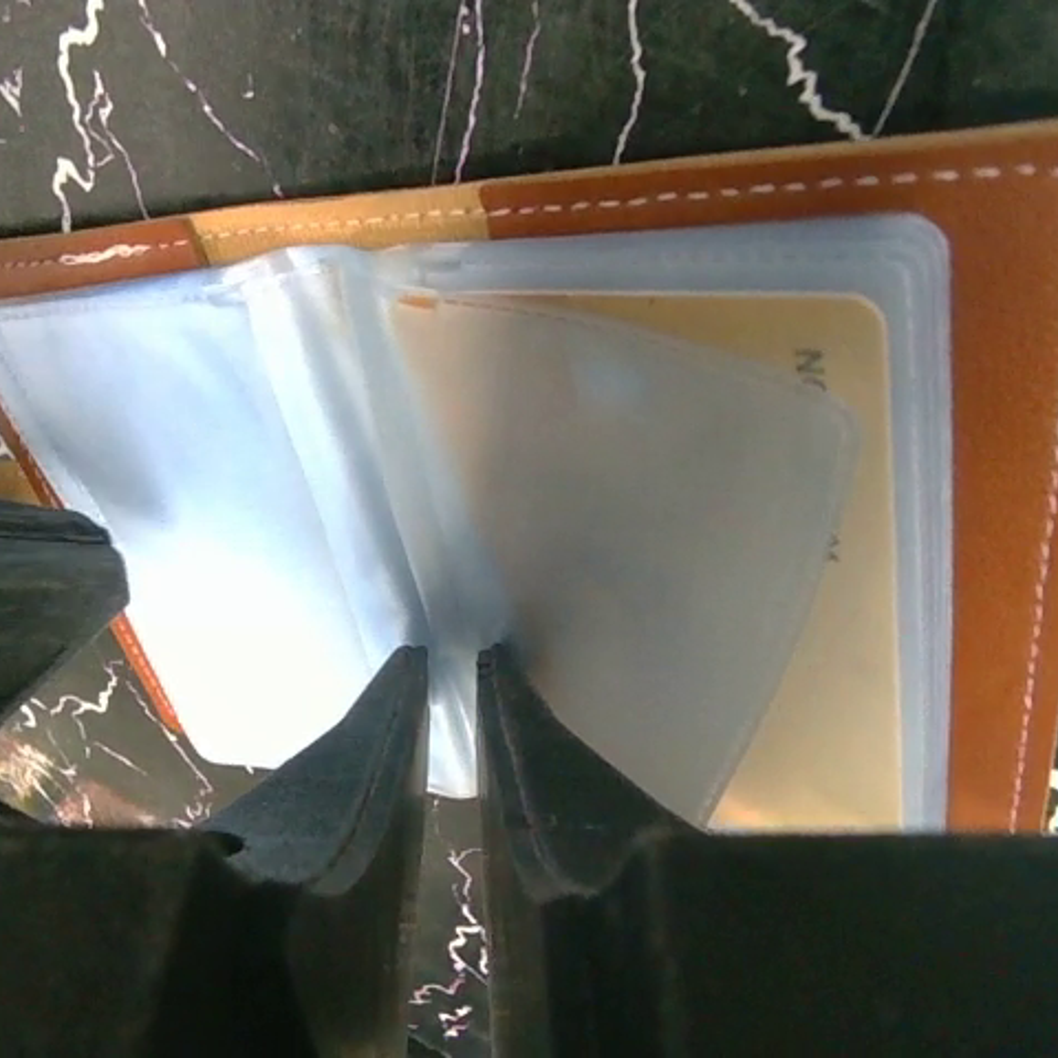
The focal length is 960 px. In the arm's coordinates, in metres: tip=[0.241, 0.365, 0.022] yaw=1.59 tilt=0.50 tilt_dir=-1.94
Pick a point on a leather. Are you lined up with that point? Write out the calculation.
Leather: pixel (1028, 188)
Going straight down, the gripper lands at: (450, 661)
Error right in the image ~ 0.055 m
Error up in the image ~ 0.081 m
Image right, in the arm's axes = (cos(yaw), sin(yaw)) = (cos(1.59), sin(1.59)) = (-0.019, 1.000)
Image up, in the arm's axes = (-sin(yaw), cos(yaw)) = (-1.000, -0.019)
Move = error right * image right + error up * image up = 0.055 * (-0.019, 1.000) + 0.081 * (-1.000, -0.019) = (-0.082, 0.053) m
New position = tip + move = (0.241, 0.365) + (-0.082, 0.053) = (0.159, 0.418) m
Distance to move = sqrt((-0.082)**2 + 0.053**2) = 0.098 m
Lined up (within 0.02 m)? 0.098 >= 0.02, so no
